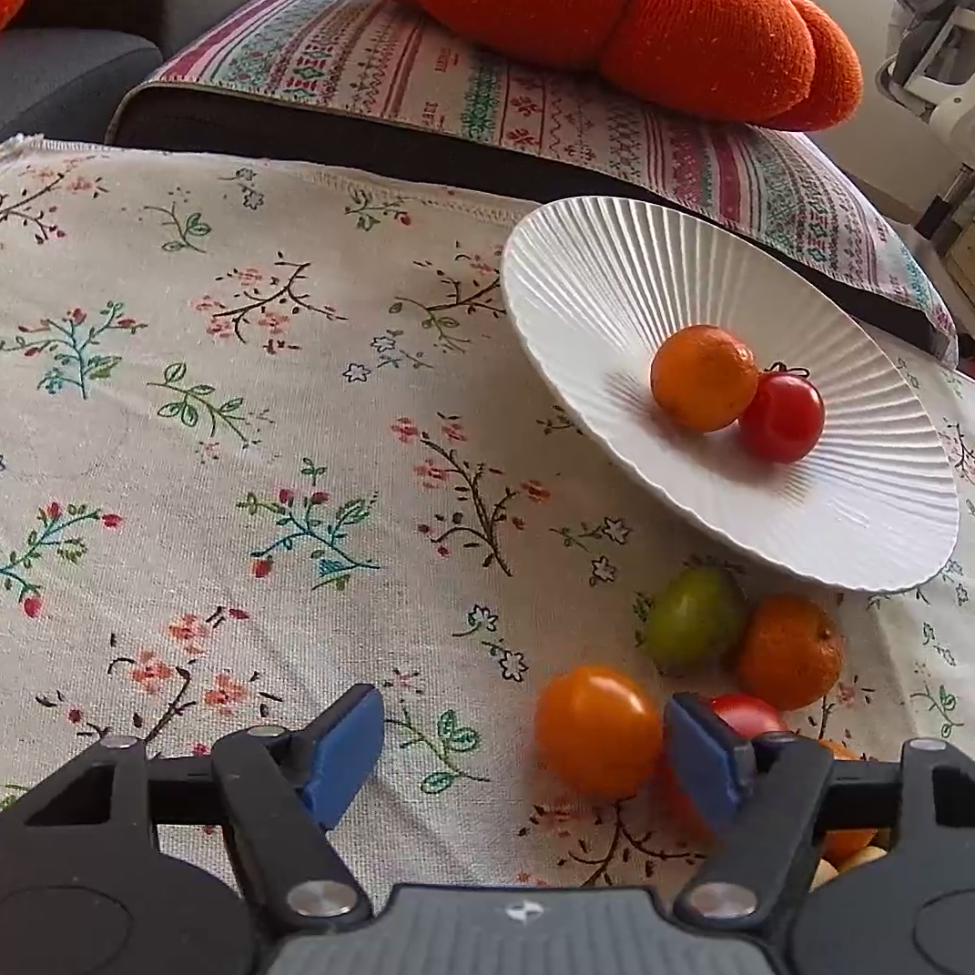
| the tangerine at (703, 372) breadth (inches) | 1.6 |
| the red cherry tomato at (783, 421) depth (inches) | 9.9 |
